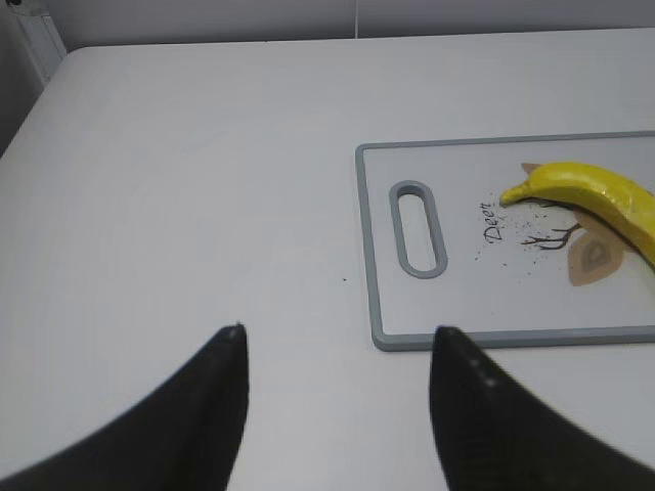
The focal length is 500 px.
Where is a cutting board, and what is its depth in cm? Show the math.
Location: (533, 273)
Edge pixels: (363, 247), (620, 238)
Size in pixels = √((620 - 363)² + (247 - 238)²) = 257 px
Actual size ≈ 21.5 cm
Distance = focal length · actual size / size in pixels = 500 · 21.5 / 257 = 41.8 cm
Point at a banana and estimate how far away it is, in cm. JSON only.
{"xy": [592, 188], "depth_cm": 42.5}
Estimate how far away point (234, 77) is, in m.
0.623
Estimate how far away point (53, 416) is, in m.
0.351
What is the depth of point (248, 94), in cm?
59.7
